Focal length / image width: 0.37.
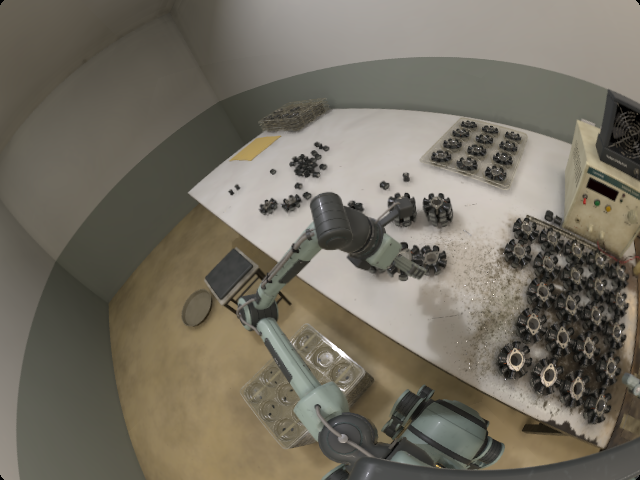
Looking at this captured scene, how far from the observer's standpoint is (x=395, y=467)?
0.088m

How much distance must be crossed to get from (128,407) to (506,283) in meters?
2.856

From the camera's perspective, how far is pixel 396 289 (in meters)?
0.595

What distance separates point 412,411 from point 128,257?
3.774m

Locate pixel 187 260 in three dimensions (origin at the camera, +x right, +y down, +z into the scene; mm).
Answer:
(-1499, 232, 2419)

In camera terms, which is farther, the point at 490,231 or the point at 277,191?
the point at 277,191

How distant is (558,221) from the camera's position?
1.558 ft

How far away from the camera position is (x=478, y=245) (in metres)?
0.577

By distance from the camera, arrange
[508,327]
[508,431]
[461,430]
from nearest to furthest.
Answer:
1. [508,327]
2. [461,430]
3. [508,431]

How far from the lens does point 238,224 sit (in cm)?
105.7

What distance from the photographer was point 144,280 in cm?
254.1

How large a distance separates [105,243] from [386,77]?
148.61 inches

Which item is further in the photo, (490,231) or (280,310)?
(280,310)

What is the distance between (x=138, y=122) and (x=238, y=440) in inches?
139.38

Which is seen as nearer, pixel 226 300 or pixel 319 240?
pixel 319 240

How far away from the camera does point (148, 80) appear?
206.5 cm

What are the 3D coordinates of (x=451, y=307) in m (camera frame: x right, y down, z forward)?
(0.319, 0.164, 0.505)

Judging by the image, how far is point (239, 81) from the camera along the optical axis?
223.4 centimetres

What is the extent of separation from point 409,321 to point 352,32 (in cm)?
159.8

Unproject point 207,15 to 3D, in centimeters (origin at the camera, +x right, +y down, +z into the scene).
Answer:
(-120.3, -240.1, 154.3)

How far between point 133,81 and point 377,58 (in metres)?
3.008

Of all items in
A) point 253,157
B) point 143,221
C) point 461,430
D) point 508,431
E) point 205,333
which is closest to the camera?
point 461,430

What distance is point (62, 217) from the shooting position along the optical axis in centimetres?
181.4
